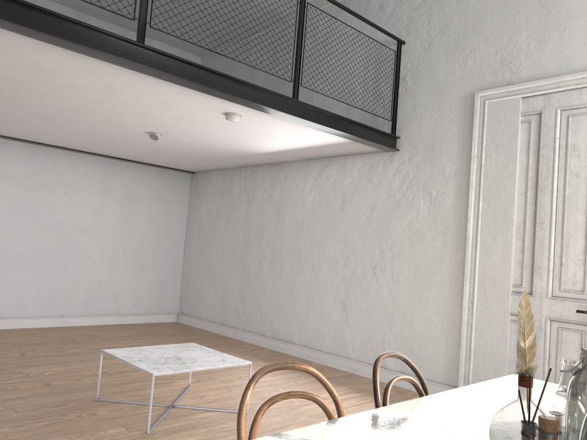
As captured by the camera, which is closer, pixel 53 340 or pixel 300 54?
pixel 300 54

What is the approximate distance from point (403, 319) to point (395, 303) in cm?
19

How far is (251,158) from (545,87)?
355 cm

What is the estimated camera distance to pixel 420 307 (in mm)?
5093

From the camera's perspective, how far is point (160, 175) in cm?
810

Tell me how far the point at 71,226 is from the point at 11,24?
4681mm

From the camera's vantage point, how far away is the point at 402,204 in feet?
17.6

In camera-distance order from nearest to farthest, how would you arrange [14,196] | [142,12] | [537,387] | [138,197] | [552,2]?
[537,387] < [142,12] < [552,2] < [14,196] < [138,197]

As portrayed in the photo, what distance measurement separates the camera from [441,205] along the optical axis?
5.03 metres

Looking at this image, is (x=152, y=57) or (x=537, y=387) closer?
(x=537, y=387)

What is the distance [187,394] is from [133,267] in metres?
3.88

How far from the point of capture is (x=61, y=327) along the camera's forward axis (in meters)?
7.00

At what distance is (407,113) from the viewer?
17.8 feet

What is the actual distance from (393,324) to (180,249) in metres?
4.27

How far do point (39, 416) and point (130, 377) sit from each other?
4.00 feet

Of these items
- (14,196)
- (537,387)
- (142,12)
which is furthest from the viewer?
(14,196)

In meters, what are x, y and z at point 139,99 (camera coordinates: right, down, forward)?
(-1.30, -1.05, 4.29)

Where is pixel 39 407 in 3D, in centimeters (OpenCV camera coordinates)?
(-186, 134, 374)

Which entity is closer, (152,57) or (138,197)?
(152,57)

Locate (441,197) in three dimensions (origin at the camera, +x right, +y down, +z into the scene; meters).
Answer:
(1.46, -0.26, 5.04)

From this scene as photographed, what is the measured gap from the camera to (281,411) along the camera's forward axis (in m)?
4.07

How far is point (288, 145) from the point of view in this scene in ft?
18.6

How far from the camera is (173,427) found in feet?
11.6
